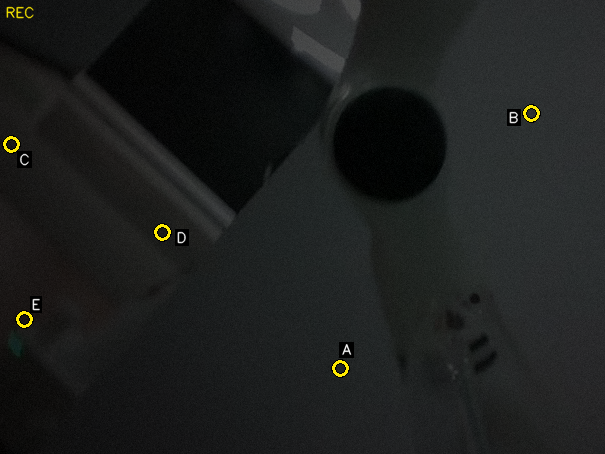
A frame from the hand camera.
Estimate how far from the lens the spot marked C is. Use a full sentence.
In camera coordinates, the spot marked C has a depth of 391.9 centimeters.
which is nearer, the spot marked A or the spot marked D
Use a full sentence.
Measured from the camera, the closer of the spot marked A and the spot marked D is the spot marked A.
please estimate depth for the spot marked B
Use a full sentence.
From the viewpoint of this photo, the spot marked B is 72.7 centimeters away.
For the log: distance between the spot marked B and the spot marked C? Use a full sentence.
In the real scene, the spot marked B and the spot marked C are separated by 357.5 centimeters, point to point.
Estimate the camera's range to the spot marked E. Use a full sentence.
The depth of the spot marked E is 276.2 centimeters.
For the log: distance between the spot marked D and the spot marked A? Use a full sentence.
The segment joining the spot marked D and the spot marked A has a length of 382.4 centimeters.
